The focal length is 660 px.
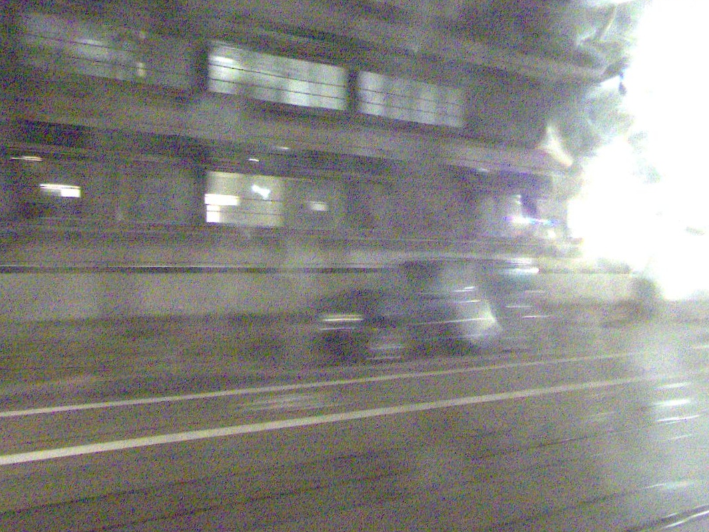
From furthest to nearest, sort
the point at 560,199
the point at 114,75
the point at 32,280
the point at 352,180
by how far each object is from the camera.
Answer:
the point at 560,199 → the point at 352,180 → the point at 32,280 → the point at 114,75

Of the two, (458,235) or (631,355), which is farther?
(458,235)

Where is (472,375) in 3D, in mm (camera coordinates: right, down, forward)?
(1543, 1368, 8613)

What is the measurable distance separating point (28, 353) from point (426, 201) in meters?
24.1

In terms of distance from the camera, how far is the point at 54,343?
763cm

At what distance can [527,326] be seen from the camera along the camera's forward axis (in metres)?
11.1

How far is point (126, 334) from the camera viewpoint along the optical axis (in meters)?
8.50

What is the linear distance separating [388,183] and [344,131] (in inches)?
101

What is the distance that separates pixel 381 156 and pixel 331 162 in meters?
2.21

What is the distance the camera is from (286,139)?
2330 centimetres

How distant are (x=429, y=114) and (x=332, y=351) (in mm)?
22497

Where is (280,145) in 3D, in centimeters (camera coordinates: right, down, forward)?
(-262, -414, 2323)

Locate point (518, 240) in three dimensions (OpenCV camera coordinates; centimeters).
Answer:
(735, -112, 2949)

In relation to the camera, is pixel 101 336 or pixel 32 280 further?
pixel 32 280

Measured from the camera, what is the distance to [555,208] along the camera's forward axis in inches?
1207

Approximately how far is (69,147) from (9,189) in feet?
7.98

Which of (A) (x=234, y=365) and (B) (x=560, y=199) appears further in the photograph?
(B) (x=560, y=199)

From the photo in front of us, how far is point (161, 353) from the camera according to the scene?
26.9ft

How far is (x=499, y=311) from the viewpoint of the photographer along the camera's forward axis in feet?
35.0

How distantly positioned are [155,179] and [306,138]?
5.65 metres

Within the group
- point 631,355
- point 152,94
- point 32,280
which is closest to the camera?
point 631,355

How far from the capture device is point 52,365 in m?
7.42

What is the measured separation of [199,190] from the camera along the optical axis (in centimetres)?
2197
